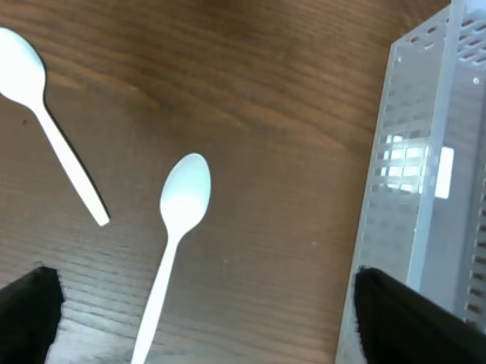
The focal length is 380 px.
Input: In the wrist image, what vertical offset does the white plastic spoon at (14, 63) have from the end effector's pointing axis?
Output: 0.7 cm up.
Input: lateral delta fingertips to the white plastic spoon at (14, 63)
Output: 14.2 cm left.
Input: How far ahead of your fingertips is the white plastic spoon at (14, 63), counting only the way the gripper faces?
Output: 21.4 cm.
